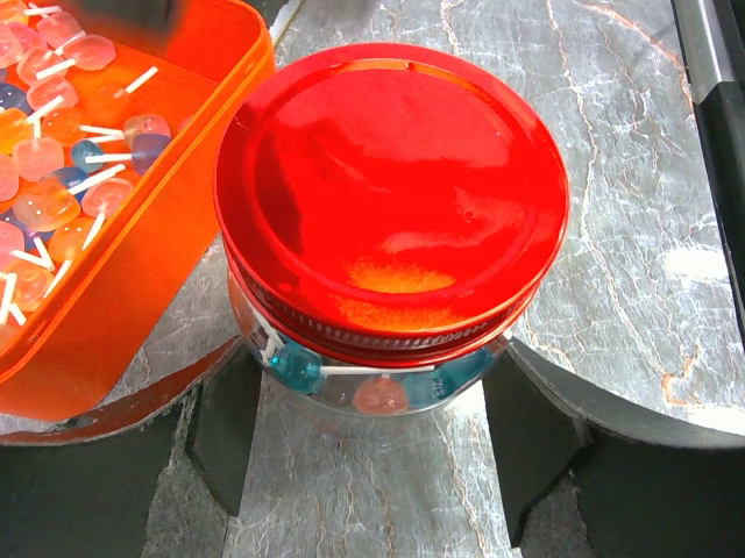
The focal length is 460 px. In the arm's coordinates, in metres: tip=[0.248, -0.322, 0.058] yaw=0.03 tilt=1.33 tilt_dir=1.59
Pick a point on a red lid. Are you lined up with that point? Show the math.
Red lid: pixel (391, 197)
Spot straight below the gripper: (374, 337)
Offset right in the image: about 0.002 m
Offset up in the image: about -0.002 m
Image right, in the arm's axes = (cos(yaw), sin(yaw)) = (cos(0.03), sin(0.03)) = (1.000, 0.030)
Image up, in the arm's axes = (-sin(yaw), cos(yaw)) = (-0.030, 1.000)
Move = offset right * image right + offset up * image up = 0.002 * (1.000, 0.030) + (-0.002) * (-0.030, 1.000) = (0.002, -0.002) m
Target = tip + move = (0.248, -0.322) + (0.002, -0.002) = (0.250, -0.324) m
Length of the move = sqrt(0.002^2 + (-0.002)^2) = 0.003 m
Lined up (within 0.02 m)? 0.003 < 0.02, so yes
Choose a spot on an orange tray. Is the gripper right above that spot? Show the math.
Orange tray: pixel (73, 348)
Spot straight below the gripper: (374, 337)
Offset right in the image: about -0.101 m
Offset up in the image: about -0.002 m
Image right, in the arm's axes = (cos(yaw), sin(yaw)) = (cos(0.03), sin(0.03)) = (1.000, 0.030)
Image up, in the arm's axes = (-sin(yaw), cos(yaw)) = (-0.030, 1.000)
Move = offset right * image right + offset up * image up = -0.101 * (1.000, 0.030) + (-0.002) * (-0.030, 1.000) = (-0.101, -0.005) m
Target = tip + move = (0.248, -0.322) + (-0.101, -0.005) = (0.147, -0.327) m
Length of the move = sqrt((-0.101)^2 + (-0.005)^2) = 0.101 m
Lined up (within 0.02 m)? 0.101 >= 0.02, so no
